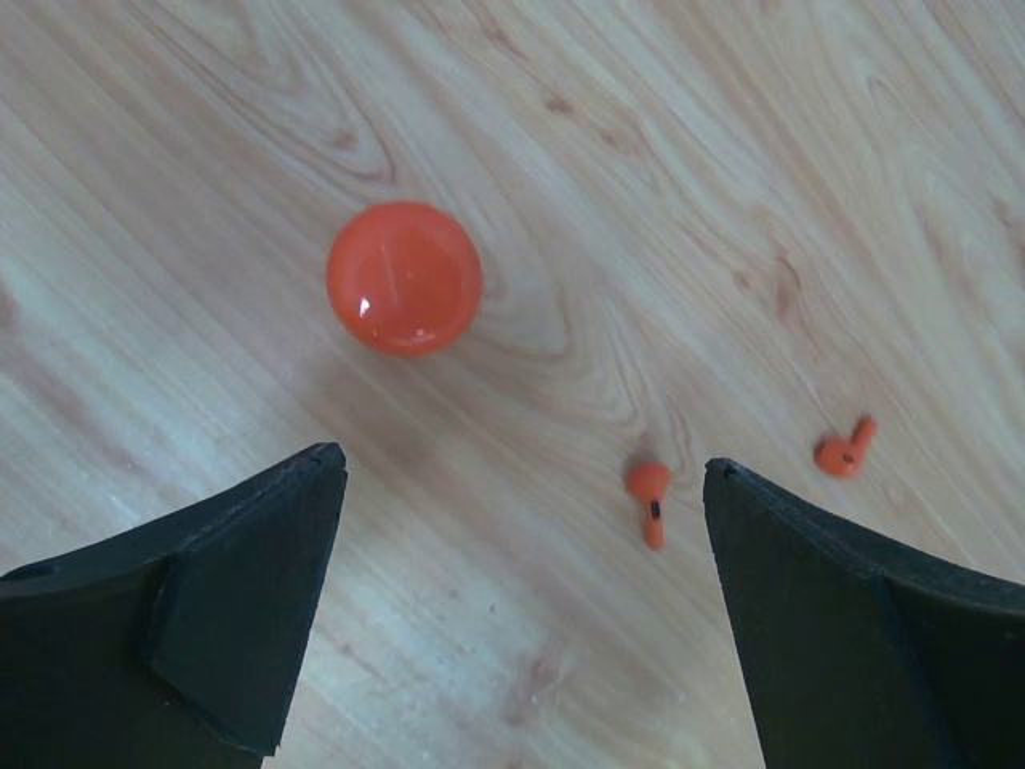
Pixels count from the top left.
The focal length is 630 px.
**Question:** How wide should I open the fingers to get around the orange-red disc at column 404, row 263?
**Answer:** That'd be about 1.9 inches.

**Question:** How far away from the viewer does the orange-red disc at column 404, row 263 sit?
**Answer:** 7.6 inches from the camera.

